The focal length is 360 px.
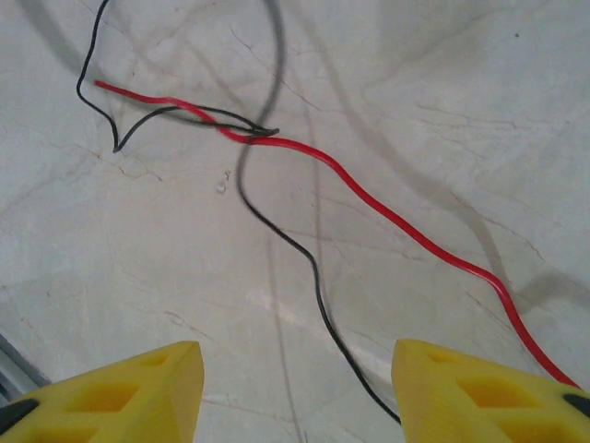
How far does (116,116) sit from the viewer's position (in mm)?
194

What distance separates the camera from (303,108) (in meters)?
0.143

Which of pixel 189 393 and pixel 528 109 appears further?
pixel 528 109

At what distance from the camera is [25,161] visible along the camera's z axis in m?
0.236

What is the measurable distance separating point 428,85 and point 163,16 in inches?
5.25

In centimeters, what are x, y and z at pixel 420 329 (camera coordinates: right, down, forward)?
(4.5, 3.7, 12.5)

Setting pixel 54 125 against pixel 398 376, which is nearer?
pixel 398 376

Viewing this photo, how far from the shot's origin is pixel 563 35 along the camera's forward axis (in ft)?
0.344

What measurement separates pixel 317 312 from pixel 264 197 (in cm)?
5.2

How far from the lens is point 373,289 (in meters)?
0.133

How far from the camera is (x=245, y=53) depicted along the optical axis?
155mm

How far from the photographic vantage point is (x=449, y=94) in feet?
0.391

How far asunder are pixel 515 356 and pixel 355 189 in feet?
0.246

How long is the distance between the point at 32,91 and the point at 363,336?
0.249 m

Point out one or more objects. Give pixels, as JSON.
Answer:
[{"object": "red cable", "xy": [369, 198]}]

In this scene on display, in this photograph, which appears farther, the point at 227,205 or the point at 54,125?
the point at 54,125

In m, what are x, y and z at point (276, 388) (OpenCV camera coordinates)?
(-0.006, 0.070, 0.153)

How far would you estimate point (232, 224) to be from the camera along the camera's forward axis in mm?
161
